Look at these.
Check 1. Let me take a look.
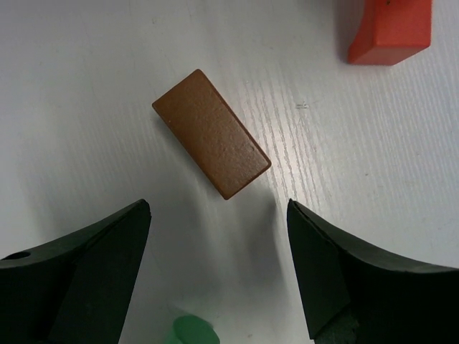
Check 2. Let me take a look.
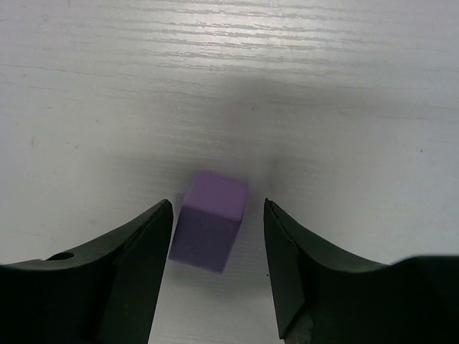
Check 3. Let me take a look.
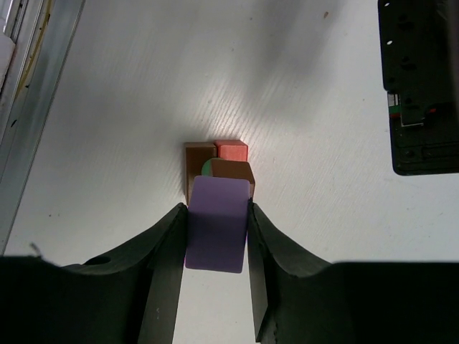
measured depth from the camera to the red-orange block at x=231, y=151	10.8 inches
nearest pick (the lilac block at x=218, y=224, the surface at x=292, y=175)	the lilac block at x=218, y=224
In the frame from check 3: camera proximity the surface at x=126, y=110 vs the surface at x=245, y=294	the surface at x=126, y=110
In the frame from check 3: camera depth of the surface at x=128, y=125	10.9 inches
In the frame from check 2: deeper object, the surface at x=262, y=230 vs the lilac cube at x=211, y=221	the surface at x=262, y=230
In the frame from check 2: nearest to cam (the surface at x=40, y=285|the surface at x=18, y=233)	the surface at x=40, y=285
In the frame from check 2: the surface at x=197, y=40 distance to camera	5.2 inches
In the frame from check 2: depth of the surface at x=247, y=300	7.1 inches
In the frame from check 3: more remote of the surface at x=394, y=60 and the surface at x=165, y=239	the surface at x=394, y=60
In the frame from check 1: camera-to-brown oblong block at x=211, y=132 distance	5.4 inches
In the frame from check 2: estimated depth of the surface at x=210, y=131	5.7 inches
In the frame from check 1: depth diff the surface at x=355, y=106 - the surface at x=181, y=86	1.3 inches
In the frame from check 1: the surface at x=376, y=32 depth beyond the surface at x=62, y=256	2.6 inches
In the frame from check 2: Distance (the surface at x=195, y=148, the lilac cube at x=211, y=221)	1.6 inches
